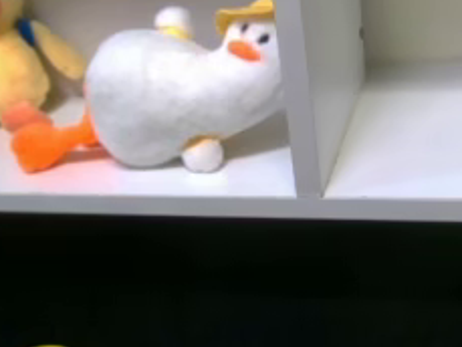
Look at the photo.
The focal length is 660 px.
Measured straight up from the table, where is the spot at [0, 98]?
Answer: 0.116 metres
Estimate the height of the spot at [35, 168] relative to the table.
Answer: 0.095 metres
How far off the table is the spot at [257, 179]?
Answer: 0.092 metres
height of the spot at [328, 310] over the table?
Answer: 0.000 metres
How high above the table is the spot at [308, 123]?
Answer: 0.129 metres
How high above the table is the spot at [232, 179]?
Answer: 0.091 metres
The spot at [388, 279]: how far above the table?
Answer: 0.000 metres
